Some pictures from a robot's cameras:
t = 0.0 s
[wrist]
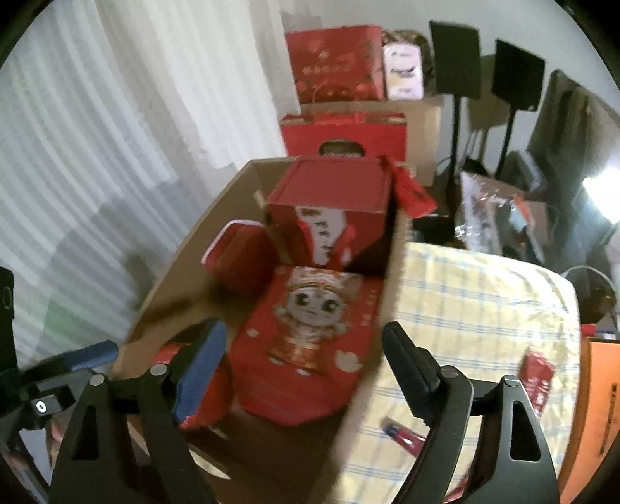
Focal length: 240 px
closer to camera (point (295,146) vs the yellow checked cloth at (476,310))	yellow checked cloth at (476,310)
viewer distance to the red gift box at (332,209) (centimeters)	22.2
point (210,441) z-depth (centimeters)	20.7
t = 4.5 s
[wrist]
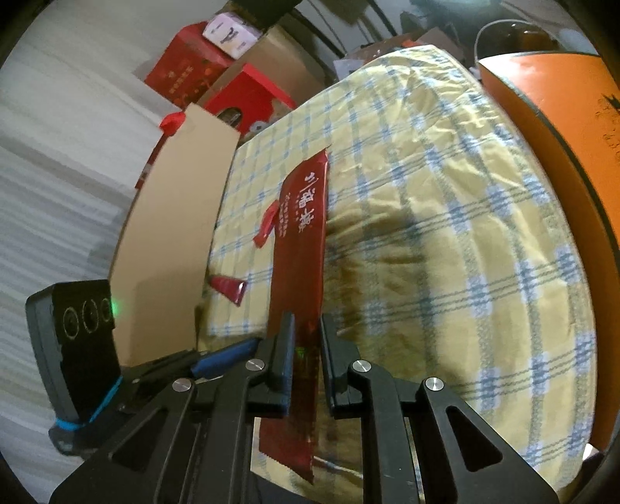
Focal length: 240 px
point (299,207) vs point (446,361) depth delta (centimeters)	8.2
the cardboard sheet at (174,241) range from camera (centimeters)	25.0
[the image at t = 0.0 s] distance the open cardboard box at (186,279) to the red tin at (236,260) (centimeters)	6.9
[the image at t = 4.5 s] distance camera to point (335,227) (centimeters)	17.3
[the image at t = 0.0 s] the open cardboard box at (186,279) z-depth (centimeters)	26.4
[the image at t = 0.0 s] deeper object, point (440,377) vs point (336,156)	point (336,156)
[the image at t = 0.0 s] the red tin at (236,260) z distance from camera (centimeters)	26.8
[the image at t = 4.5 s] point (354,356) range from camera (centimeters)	8.6
